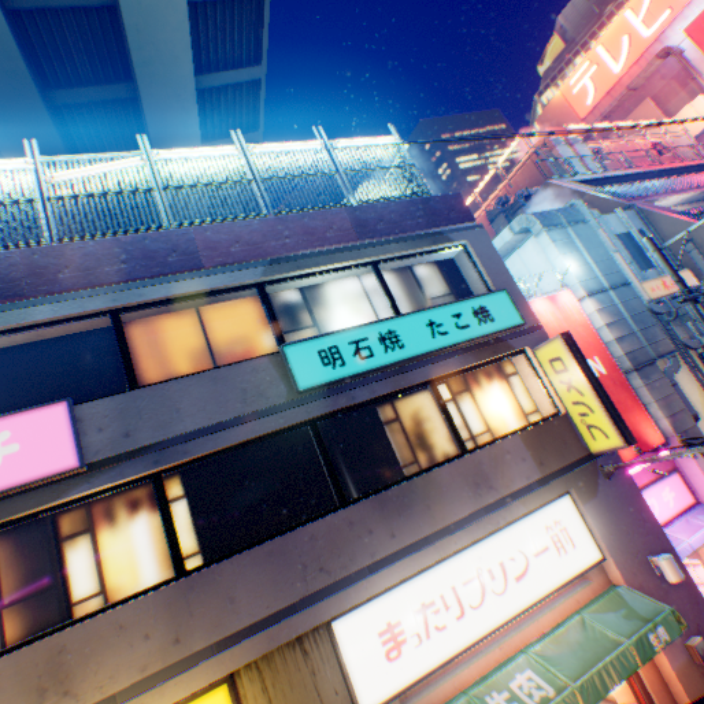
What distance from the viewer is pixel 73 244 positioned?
7.66 m

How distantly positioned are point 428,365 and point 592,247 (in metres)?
9.33

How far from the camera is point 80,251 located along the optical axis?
7.66m

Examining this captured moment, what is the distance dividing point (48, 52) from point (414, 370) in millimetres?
17455

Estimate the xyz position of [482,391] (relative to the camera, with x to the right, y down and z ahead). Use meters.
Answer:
(2.93, 0.88, 10.17)

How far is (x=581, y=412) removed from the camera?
9.63 m

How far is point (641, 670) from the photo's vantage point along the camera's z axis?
8.38m

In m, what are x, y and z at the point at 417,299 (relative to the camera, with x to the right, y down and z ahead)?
(1.53, -1.27, 10.64)

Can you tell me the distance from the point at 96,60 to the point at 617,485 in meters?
21.3

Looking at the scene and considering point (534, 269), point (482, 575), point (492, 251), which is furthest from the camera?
point (534, 269)

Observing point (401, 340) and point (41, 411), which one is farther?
point (401, 340)

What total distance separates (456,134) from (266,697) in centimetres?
7897

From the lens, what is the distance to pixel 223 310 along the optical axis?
8849 mm

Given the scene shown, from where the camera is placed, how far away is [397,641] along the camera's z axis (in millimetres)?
7018

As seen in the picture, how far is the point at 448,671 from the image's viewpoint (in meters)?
7.42

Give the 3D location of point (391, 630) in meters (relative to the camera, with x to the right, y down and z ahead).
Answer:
(0.59, 4.40, 7.05)

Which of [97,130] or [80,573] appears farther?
[97,130]

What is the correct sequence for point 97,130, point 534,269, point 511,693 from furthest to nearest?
point 97,130 → point 534,269 → point 511,693

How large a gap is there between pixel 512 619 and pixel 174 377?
24.0 feet

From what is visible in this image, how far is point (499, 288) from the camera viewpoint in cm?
1081

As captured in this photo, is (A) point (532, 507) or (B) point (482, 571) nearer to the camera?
(B) point (482, 571)

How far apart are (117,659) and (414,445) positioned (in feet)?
19.4

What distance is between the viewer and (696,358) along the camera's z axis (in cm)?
1506
